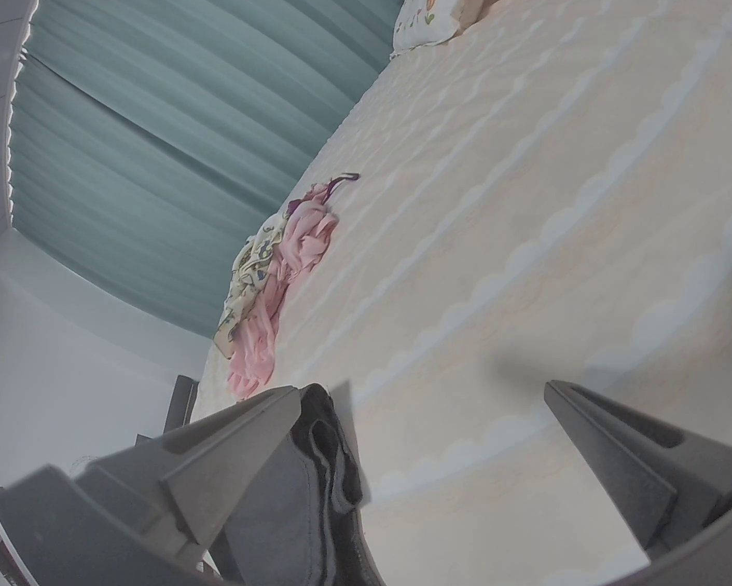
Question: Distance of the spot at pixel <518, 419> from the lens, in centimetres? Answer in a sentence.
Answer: The estimated depth of the spot at pixel <518, 419> from the camera is 11.2 cm.

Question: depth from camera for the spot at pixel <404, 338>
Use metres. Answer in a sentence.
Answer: Measured from the camera, the spot at pixel <404, 338> is 0.202 m away.

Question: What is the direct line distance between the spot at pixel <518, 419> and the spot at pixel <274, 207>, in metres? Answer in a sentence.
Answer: The spot at pixel <518, 419> and the spot at pixel <274, 207> are 1.844 m apart.

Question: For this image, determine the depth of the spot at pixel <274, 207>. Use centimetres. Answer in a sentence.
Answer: The depth of the spot at pixel <274, 207> is 171.0 cm.

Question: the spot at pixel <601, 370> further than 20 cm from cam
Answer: No.

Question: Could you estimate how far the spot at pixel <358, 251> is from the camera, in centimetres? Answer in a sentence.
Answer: The range from the camera to the spot at pixel <358, 251> is 32.5 cm.

